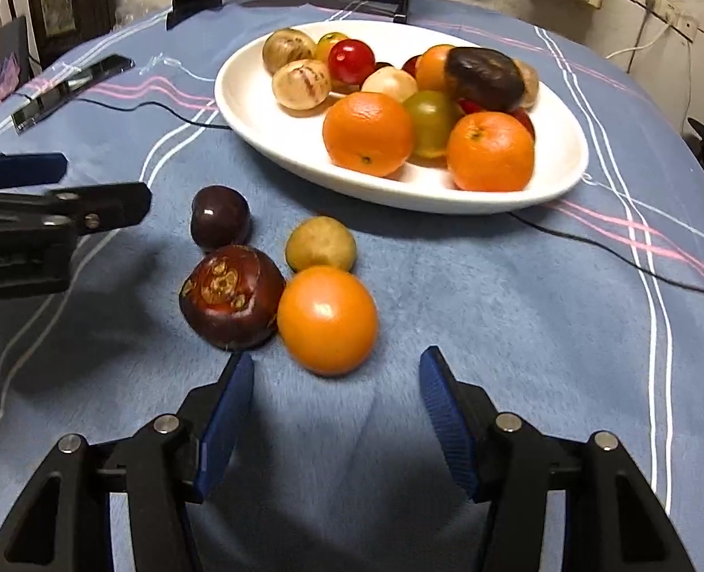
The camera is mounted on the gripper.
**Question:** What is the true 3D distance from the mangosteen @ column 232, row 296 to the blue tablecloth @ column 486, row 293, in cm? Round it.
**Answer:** 11 centimeters

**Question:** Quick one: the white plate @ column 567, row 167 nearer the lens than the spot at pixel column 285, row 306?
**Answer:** no

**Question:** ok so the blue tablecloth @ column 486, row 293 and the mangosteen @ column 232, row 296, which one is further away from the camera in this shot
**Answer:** the blue tablecloth

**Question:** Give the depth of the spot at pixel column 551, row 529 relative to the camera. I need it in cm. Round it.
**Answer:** 9 centimeters

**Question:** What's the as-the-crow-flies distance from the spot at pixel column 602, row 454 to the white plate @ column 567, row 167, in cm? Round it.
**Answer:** 17 centimeters

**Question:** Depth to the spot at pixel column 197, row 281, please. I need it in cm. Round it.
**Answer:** 12 centimeters

